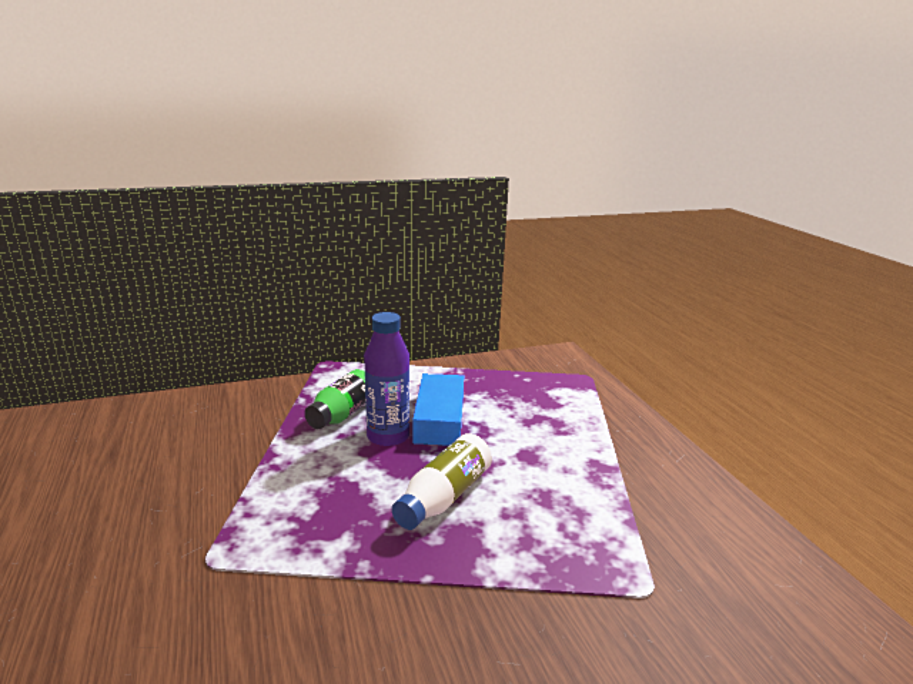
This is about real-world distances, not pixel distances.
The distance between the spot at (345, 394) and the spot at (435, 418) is 0.115 m.
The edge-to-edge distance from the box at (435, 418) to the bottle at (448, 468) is 0.033 m.
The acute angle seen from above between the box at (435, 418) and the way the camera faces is 2 degrees.
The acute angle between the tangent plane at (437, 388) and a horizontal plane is 0 degrees.
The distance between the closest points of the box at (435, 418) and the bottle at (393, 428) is 0.006 m.
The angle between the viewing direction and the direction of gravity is 66 degrees.
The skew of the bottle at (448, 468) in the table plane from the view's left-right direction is 58 degrees.
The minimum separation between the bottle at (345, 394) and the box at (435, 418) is 0.055 m.
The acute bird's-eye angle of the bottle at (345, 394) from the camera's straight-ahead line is 28 degrees.
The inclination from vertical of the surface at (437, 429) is 0 degrees.
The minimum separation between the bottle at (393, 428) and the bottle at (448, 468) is 0.072 m.
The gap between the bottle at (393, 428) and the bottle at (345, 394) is 0.024 m.
